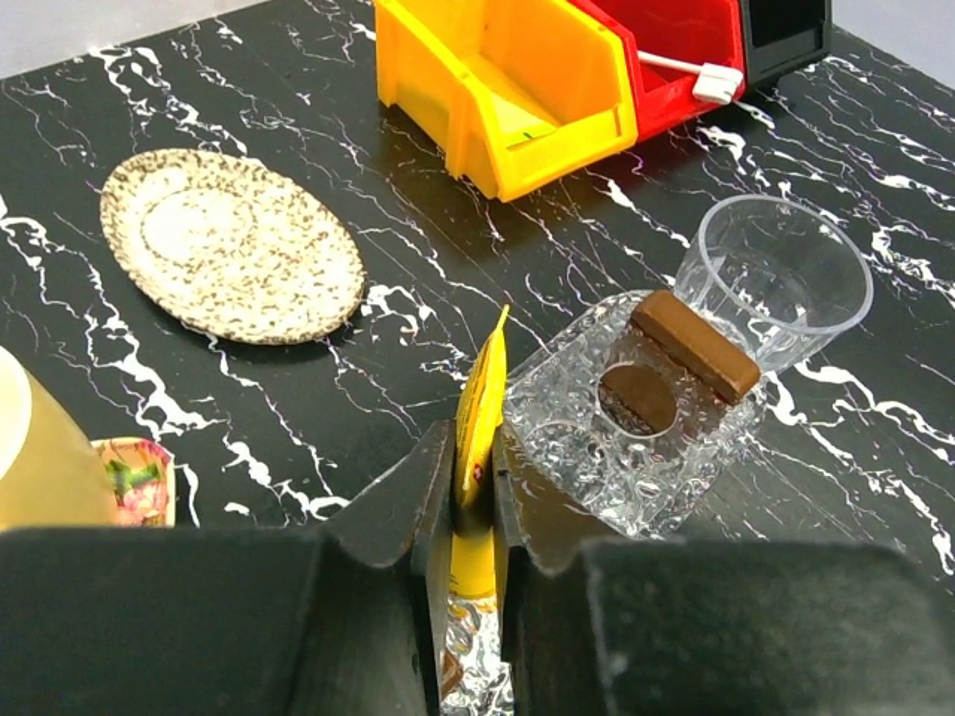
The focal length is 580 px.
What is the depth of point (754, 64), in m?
0.456
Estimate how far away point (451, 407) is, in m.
0.314
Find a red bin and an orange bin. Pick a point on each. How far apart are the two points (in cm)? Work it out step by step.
Red bin: pixel (691, 30), depth ≈ 45.9 cm
Orange bin: pixel (515, 82), depth ≈ 46.8 cm
Offset across the image ≈ 14.5 cm
Depth offset = 46.8 - 45.9 = 0.9 cm
Total distance = √(offset across the image² + depth offset²) = √(14.5² + 0.9²) = 14.5 cm
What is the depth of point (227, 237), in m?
0.350
